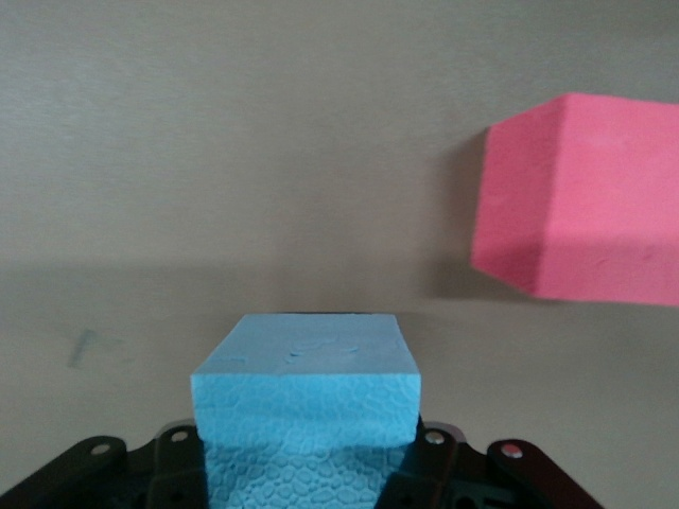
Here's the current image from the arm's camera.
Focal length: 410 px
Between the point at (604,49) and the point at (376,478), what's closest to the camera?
Pretty sure it's the point at (376,478).
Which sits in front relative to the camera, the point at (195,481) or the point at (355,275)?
The point at (195,481) is closer.
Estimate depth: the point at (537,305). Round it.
The camera is 18 cm from the point at (537,305).
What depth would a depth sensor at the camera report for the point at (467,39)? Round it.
Looks like 17 cm.
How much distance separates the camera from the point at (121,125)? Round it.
Approximately 17 cm.
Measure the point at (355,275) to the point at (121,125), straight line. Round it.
Close to 11 cm.
